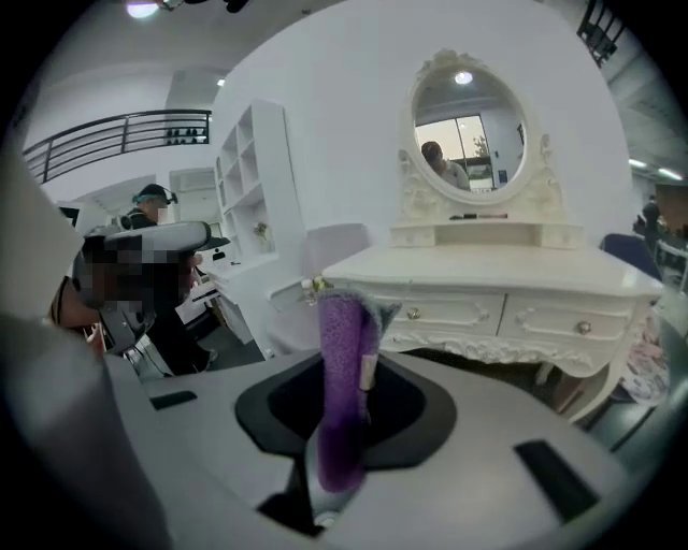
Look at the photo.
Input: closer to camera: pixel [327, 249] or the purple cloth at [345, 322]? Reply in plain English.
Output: That would be the purple cloth at [345, 322].
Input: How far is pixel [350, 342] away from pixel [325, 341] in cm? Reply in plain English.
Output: Roughly 1.5 centimeters in a straight line.
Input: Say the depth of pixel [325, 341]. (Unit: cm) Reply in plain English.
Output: About 8.7 centimeters.
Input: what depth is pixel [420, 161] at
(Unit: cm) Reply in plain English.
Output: Pixel [420, 161] sits about 55.3 centimeters away.
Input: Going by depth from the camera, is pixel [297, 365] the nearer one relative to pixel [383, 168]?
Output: Yes.
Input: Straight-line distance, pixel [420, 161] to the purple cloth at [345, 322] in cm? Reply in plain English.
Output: About 73.0 centimeters, straight-line.
